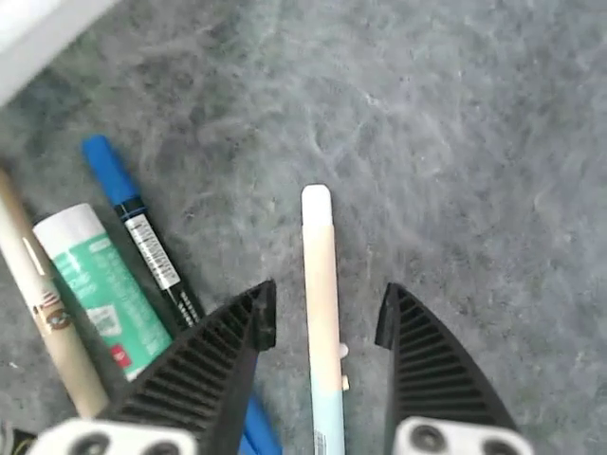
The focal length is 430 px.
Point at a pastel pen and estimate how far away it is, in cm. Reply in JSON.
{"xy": [320, 276], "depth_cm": 16.6}
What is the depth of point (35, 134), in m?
0.16
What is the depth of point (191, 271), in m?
0.17
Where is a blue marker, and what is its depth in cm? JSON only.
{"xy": [133, 227], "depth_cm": 15.9}
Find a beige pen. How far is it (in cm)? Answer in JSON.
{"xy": [42, 312], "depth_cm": 15.8}
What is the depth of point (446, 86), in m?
0.17
